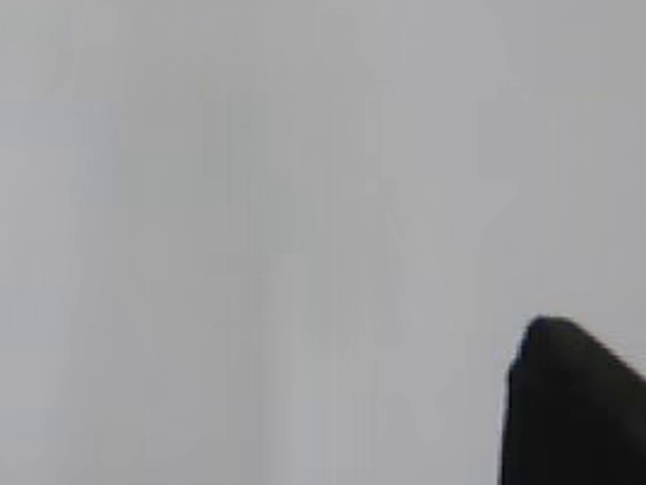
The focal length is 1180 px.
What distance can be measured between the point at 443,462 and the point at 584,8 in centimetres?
24.3

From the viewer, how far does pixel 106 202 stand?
421 millimetres

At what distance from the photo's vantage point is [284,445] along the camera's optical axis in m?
0.377

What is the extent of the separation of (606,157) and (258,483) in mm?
204

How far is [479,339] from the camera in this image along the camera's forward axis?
1.357 feet

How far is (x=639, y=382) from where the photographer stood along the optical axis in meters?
0.108

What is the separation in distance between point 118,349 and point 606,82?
0.243 m

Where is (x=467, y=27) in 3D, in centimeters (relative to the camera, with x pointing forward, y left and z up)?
(51.1, -6.2, 9.3)

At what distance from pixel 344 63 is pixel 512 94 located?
7.0 cm

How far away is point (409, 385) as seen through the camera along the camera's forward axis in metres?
0.398

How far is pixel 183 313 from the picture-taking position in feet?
1.310

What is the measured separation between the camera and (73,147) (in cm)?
43.5

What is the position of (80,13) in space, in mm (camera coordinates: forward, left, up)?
(478, 100, 95)

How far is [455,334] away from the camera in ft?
1.355

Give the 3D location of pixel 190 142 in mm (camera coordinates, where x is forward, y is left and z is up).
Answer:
(445, 50, 38)

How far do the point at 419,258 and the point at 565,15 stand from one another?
16.1 centimetres

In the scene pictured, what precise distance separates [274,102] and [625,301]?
15.1 cm

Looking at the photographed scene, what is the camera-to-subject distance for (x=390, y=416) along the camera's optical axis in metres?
0.389
